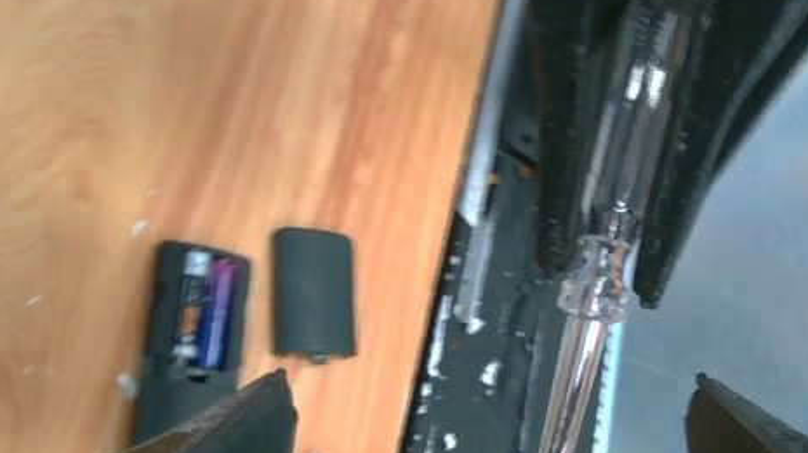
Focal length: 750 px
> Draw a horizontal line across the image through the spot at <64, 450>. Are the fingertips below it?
No.
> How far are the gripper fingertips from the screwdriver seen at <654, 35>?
About 7.3 cm straight-line.
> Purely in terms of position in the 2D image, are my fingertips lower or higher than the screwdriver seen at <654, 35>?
The fingertips are lower in the 2D image.
